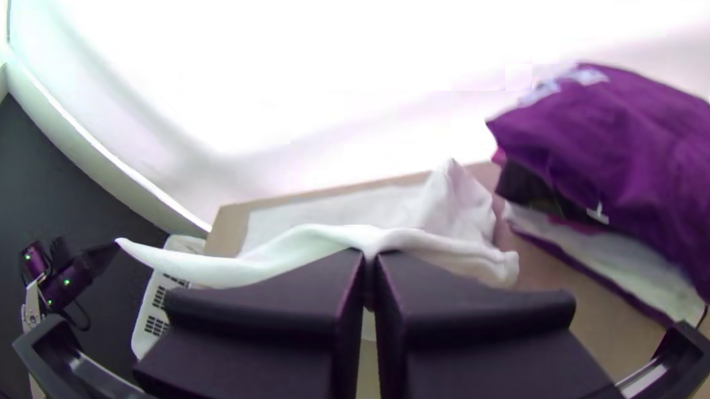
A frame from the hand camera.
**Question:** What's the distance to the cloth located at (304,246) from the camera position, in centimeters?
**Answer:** 13.7 centimeters.

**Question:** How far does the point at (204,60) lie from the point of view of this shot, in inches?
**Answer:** 18.2 inches.

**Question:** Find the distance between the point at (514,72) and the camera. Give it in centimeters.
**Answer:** 38.7 centimeters.

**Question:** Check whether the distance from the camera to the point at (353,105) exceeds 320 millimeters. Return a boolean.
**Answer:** True

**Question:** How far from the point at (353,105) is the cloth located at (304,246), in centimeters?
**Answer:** 43.4 centimeters.

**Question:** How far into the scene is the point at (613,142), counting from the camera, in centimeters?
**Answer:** 16.3 centimeters.

